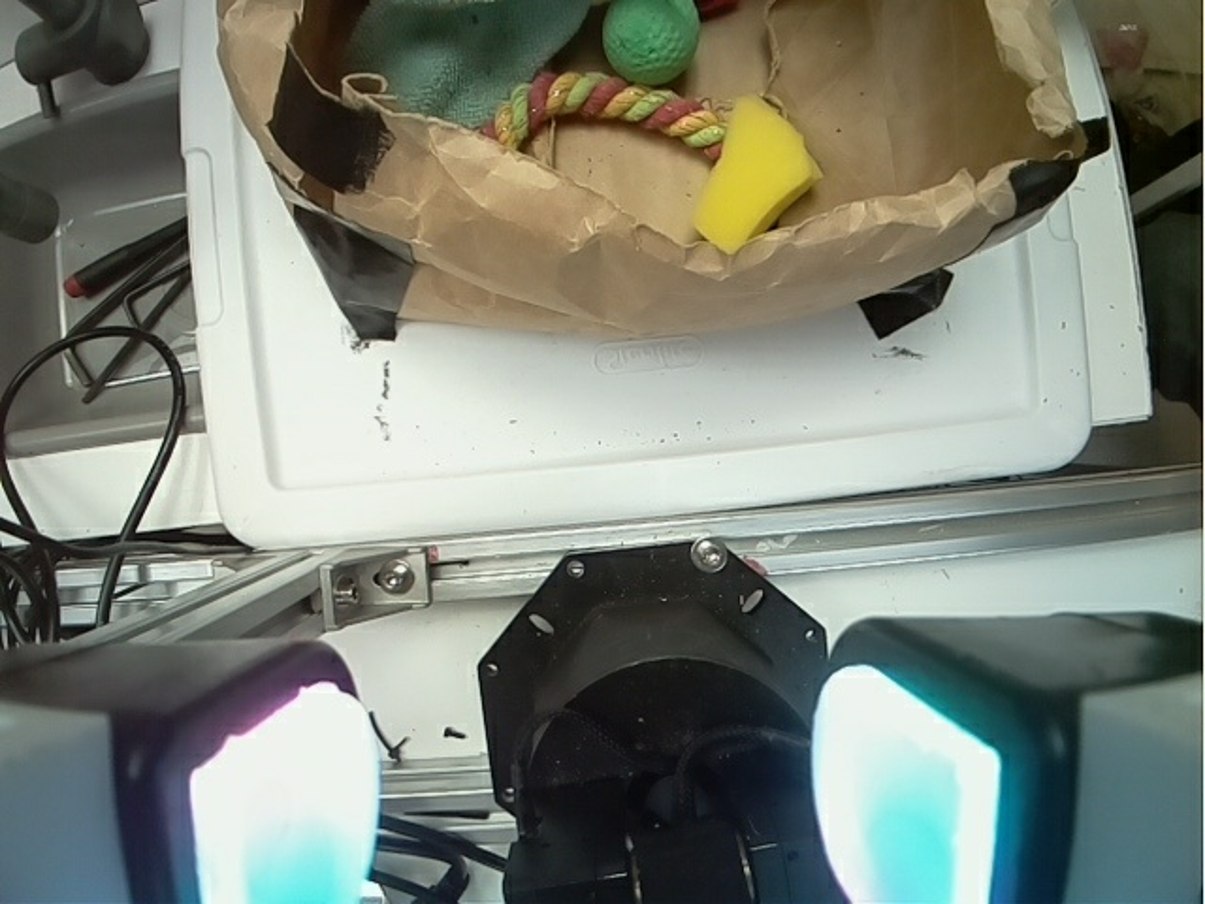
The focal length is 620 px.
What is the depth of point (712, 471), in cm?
28.7
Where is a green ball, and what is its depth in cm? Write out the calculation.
Pixel: (650, 36)
Endpoints: (603, 43), (697, 43)
Span in pixels = 697 - 603 = 94 px
True span ≈ 3.8 cm
Depth = focal length * true span / span in pixels = 620 * 3.8 / 94 = 25.1 cm
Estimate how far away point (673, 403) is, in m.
0.290
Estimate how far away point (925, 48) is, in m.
0.239
